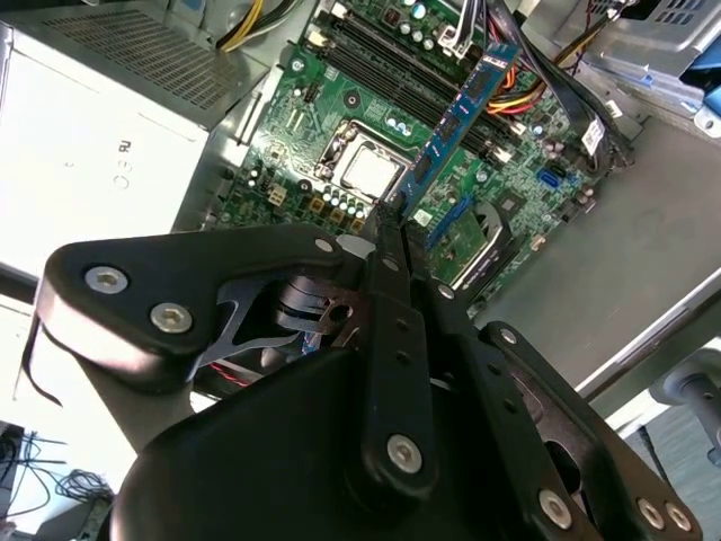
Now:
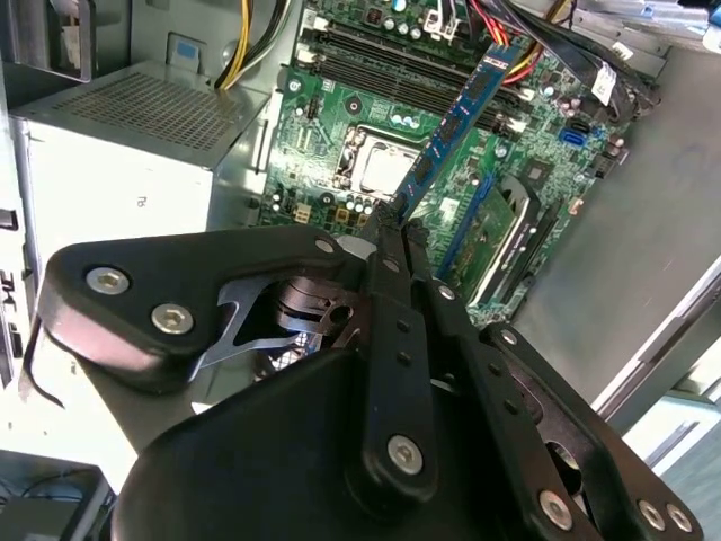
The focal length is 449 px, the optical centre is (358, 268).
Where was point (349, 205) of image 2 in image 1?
[326, 197]
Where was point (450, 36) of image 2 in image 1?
[460, 55]
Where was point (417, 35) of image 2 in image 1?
[429, 46]
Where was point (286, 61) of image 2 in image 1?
[294, 39]
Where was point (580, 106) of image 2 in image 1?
[562, 151]
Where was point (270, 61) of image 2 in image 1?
[278, 35]
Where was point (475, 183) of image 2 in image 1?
[452, 201]
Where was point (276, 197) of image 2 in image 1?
[254, 173]
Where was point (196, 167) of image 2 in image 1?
[193, 124]
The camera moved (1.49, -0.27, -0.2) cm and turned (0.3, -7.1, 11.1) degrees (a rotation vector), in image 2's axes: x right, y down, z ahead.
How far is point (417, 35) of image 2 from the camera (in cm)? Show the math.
Same point in image 1: (429, 46)
Lens distortion: small
Without the rotation = (429, 46) rotated by (-0.3, 7.1, -11.1) degrees = (441, 29)
Parallax in x = 441 - 417 = 24 px
Pixels from centre = 441 - 358 = 83 px
Depth = (focal length · move right - pixels from centre · move ahead) / parallax = (449 · 1.49 - 83 · (-0.2)) / 24 = (669.01 - (-16.6)) / 24 = 685.61 / 24 = 28.6 cm
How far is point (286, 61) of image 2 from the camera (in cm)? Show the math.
Same point in image 1: (294, 39)
Lens distortion: small
Without the rotation = (294, 39) rotated by (-0.3, 7.1, -11.1) degrees = (308, 56)
Parallax in x = 308 - 286 = 22 px
Pixels from centre = 308 - 358 = -50 px
Depth = (focal length · move right - pixels from centre · move ahead) / parallax = (449 · 1.49 - (-50) · (-0.2)) / 22 = (669.01 - 10) / 22 = 659.01 / 22 = 30.0 cm
